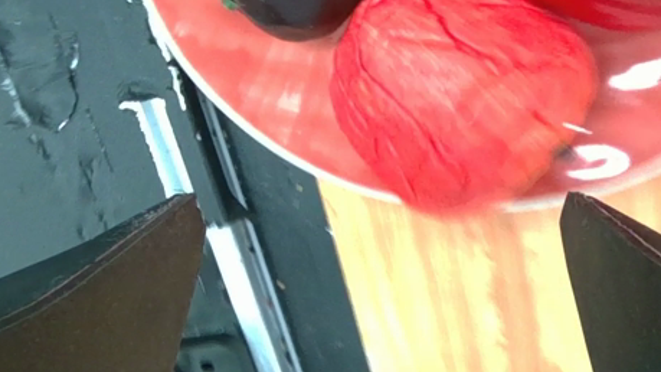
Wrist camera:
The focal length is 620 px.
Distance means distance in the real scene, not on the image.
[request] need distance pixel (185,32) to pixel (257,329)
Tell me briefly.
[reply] Roughly 0.133 m.
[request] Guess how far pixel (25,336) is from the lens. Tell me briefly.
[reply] 0.083 m.
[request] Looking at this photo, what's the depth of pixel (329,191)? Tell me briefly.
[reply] Close to 0.240 m.
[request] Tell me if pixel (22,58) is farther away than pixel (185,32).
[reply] yes
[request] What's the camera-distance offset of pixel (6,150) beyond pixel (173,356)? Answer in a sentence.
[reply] Depth difference is 0.111 m.
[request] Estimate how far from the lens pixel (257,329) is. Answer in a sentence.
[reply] It's about 0.269 m away.
